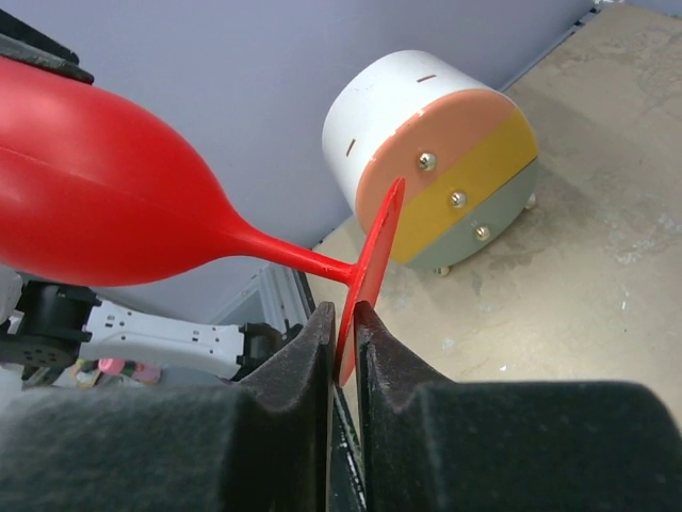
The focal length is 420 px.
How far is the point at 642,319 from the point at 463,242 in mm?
220

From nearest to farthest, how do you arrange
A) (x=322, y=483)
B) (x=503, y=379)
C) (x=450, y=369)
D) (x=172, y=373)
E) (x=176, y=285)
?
(x=322, y=483) < (x=503, y=379) < (x=450, y=369) < (x=176, y=285) < (x=172, y=373)

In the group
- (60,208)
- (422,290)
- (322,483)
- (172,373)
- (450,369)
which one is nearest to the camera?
(322,483)

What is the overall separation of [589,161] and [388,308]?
354 millimetres

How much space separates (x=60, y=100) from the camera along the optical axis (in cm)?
13.7

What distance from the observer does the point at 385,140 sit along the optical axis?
1.446 ft

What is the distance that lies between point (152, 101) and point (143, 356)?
36.8 centimetres

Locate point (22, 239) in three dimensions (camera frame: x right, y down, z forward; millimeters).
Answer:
(-108, -7, 137)

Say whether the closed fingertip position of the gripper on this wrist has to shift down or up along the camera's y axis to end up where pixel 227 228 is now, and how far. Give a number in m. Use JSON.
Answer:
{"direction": "up", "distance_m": 0.028}

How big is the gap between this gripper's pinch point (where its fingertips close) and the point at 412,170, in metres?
0.345

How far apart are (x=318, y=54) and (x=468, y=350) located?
0.491 m

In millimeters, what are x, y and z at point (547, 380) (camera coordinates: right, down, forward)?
(241, 143, 502)

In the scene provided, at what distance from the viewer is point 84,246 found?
0.140 metres

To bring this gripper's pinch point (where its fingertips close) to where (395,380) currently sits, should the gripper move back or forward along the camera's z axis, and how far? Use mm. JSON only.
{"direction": "back", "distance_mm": 70}

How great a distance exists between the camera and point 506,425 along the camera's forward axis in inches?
1.27

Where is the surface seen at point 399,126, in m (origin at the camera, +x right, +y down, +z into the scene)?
(0.053, -0.141, 0.435)

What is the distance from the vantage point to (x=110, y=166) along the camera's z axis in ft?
0.443

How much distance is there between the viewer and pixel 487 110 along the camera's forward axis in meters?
0.443

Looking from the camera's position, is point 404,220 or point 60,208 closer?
point 60,208

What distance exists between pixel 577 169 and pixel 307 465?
0.628m

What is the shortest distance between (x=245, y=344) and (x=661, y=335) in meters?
0.500

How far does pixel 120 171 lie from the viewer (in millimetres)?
136

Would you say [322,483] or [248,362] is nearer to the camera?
[322,483]

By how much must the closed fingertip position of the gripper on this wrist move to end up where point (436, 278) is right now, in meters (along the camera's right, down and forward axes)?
(0.134, 0.010, 0.484)

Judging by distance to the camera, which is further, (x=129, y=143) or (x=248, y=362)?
(x=248, y=362)

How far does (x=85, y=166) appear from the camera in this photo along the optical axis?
5.21 inches

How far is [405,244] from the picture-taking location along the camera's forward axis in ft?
1.760
